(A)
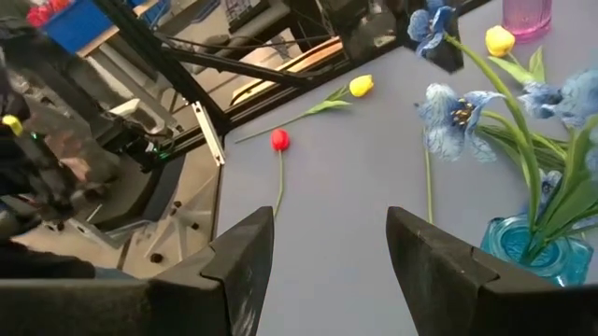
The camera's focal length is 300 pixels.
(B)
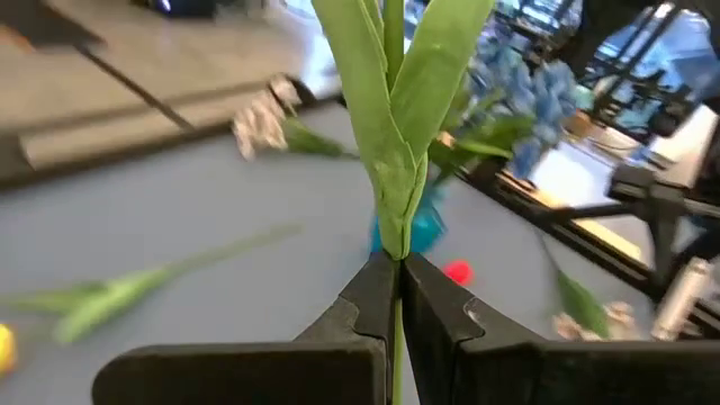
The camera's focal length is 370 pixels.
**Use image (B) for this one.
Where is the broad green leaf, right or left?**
right

